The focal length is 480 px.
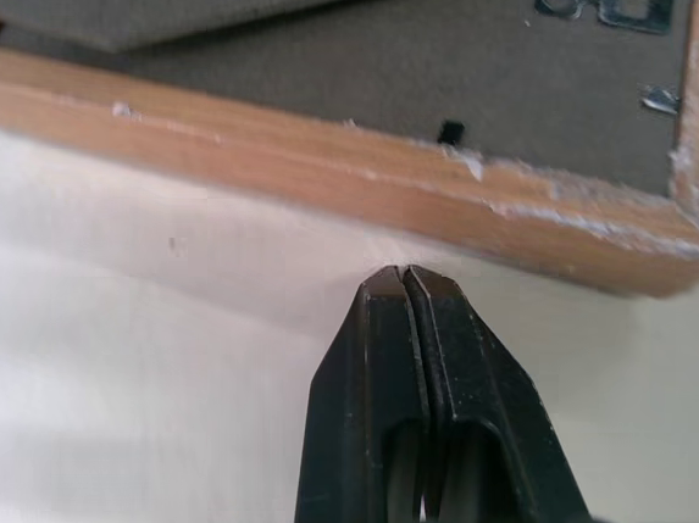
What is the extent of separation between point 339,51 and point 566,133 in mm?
49

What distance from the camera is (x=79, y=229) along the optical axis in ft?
0.394

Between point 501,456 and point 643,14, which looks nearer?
point 501,456

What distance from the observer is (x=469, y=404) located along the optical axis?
60mm

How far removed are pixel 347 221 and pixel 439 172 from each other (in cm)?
2.9

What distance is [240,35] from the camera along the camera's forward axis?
0.104m

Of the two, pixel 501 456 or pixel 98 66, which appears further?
pixel 98 66

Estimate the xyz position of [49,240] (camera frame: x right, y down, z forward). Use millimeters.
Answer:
(-74, -5, 120)

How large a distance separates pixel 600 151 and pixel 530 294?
0.105ft

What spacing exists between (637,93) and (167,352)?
0.364 ft

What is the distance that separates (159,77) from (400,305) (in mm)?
73

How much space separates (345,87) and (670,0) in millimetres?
71

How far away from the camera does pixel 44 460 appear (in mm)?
106

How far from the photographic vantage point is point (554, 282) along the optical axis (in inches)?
3.99

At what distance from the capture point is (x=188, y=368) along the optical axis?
106 mm

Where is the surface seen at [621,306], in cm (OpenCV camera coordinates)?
(5.7, 0.9, 9.8)

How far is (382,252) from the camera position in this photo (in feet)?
0.354

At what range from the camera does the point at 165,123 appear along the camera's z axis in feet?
0.322

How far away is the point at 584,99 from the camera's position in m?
0.092

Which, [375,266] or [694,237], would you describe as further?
[375,266]

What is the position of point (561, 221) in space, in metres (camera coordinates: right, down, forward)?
(0.037, -0.007, 0.082)
